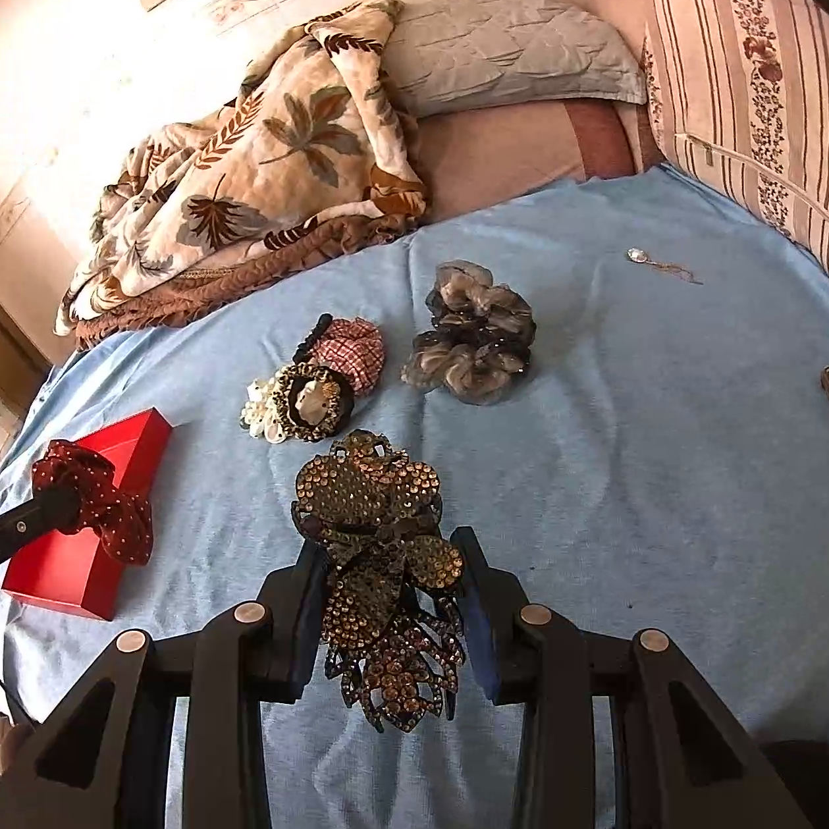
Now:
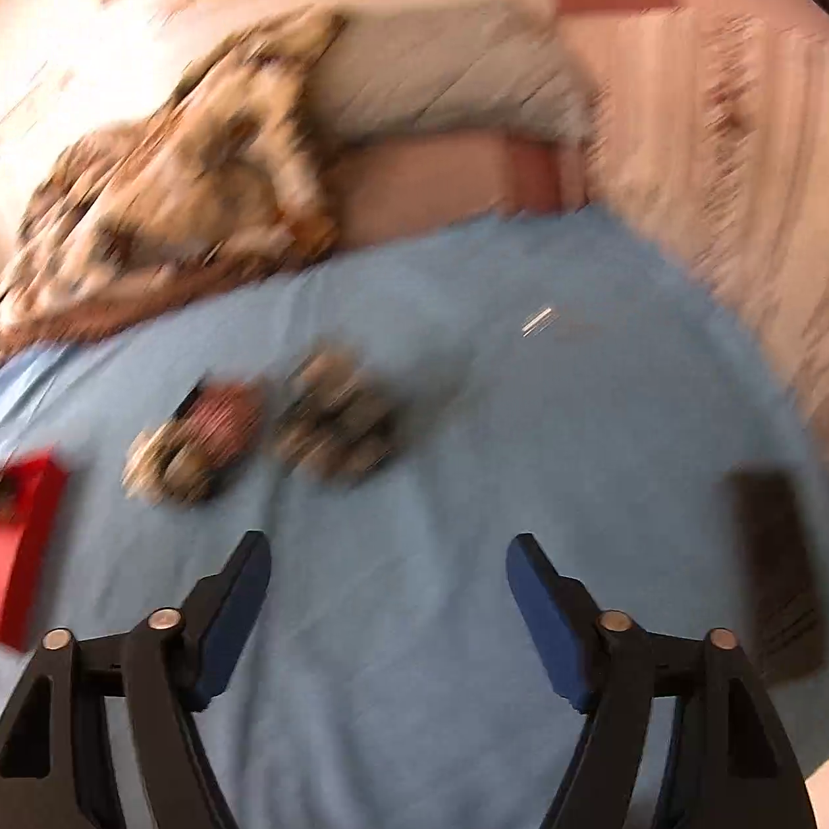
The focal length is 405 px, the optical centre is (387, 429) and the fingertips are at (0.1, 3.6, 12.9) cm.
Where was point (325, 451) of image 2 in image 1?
[467, 364]
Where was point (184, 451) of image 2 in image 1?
[314, 381]
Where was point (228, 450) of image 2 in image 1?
[358, 380]
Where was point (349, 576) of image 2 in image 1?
[507, 475]
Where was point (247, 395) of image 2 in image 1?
[372, 331]
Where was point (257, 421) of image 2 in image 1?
[384, 356]
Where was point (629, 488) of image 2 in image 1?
[746, 390]
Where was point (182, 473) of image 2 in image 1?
[313, 402]
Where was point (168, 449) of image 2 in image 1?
[296, 381]
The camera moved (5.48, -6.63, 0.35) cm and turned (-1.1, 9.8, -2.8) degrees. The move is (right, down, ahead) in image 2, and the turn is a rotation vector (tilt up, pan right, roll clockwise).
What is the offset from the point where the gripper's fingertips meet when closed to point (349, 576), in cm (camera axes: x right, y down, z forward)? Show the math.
Match in image 1: (507, 475)
Lens distortion: small
Corrected for the turn = (507, 475) rotated by (1.1, -9.8, 2.8) degrees = (432, 470)
Disparity in y = 470 - 576 = -106 px
Pixels from centre = 470 - 429 = 41 px
Depth = (focal length × move down - pixels from centre × move ahead) / disparity = (405 × (-6.63) - 41 × 0.35) / (-106) = (-2685.15 - 14.35) / (-106) = -2699.5 / (-106) = 25.5 cm
Right of the camera ≈ -2.5 cm
Down from the camera ≈ 9.7 cm
From the fingertips = (right, down, depth) - fingertips = (-2.5, 9.7, 25.5) - (0.1, 3.6, 12.9) = (-2.6, 6.1, 12.6) cm
Between the fingers? no
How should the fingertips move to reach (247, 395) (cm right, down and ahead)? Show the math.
Match in image 1: (372, 331)
Lens distortion: small
Corrected for the turn = (372, 331) rotated by (1.1, -9.8, 2.8) degrees = (306, 318)
Disparity in y = 318 - 395 = -77 px
Pixels from centre = 318 - 429 = -111 px
Depth = (focal length × move down - pixels from centre × move ahead) / disparity = (405 × (-6.63) - (-111) × 0.35) / (-77) = (-2685.15 - (-38.85)) / (-77) = -2646.3 / (-77) = 34.4 cm
Right of the camera ≈ -12.5 cm
Down from the camera ≈ -3.1 cm
From the fingertips = (right, down, depth) - fingertips = (-12.5, -3.1, 34.4) - (0.1, 3.6, 12.9) = (-12.6, -6.7, 21.5) cm
Between the fingers? no
